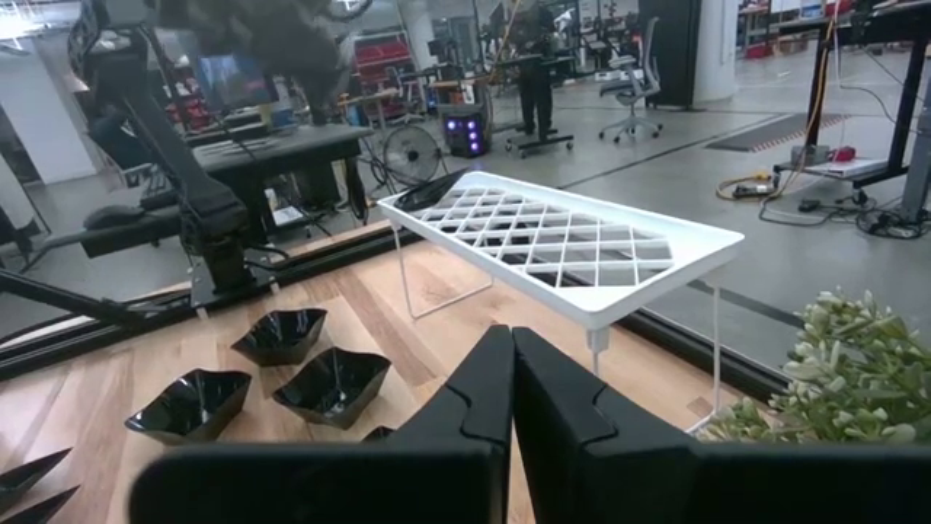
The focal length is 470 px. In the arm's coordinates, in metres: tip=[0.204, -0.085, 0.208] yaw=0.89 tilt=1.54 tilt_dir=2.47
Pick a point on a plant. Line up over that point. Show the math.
Plant: pixel (858, 368)
Going straight down, the gripper lands: below the picture
Gap right in the picture: about 0.105 m
Gap up in the picture: about 0.027 m
Picture right, in the arm's axes = (cos(yaw), sin(yaw)) = (cos(0.89), sin(0.89)) = (0.629, 0.777)
Picture up, in the arm's axes = (-sin(yaw), cos(yaw)) = (-0.777, 0.629)
Move = gap right * picture right + gap up * picture up = 0.105 * (0.629, 0.777) + 0.027 * (-0.777, 0.629) = (0.045, 0.099) m
New position = tip + move = (0.204, -0.085) + (0.045, 0.099) = (0.249, 0.014) m
Length of the move = sqrt(0.045^2 + 0.099^2) = 0.109 m
Lined up before moving (within 0.02 m)? 0.109 >= 0.02, so no
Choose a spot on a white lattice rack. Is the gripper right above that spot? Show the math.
White lattice rack: pixel (592, 255)
Going straight down, the gripper lands: below the picture
Gap right in the picture: about 0.069 m
Gap up in the picture: about 0.223 m
Picture right, in the arm's axes = (cos(yaw), sin(yaw)) = (cos(0.89), sin(0.89)) = (0.629, 0.777)
Picture up, in the arm's axes = (-sin(yaw), cos(yaw)) = (-0.777, 0.629)
Move = gap right * picture right + gap up * picture up = 0.069 * (0.629, 0.777) + 0.223 * (-0.777, 0.629) = (-0.130, 0.194) m
New position = tip + move = (0.204, -0.085) + (-0.130, 0.194) = (0.074, 0.109) m
Length of the move = sqrt((-0.130)^2 + 0.194^2) = 0.234 m
Lined up (within 0.02 m)? 0.234 >= 0.02, so no
